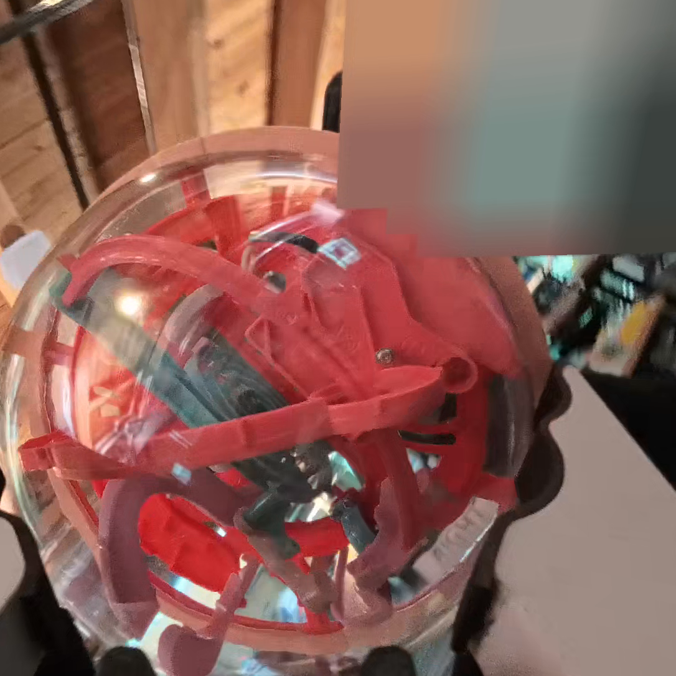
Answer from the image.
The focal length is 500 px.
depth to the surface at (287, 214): 13cm
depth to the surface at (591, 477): 9cm
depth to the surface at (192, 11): 237cm
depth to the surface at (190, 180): 13cm
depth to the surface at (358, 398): 11cm
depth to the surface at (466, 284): 12cm
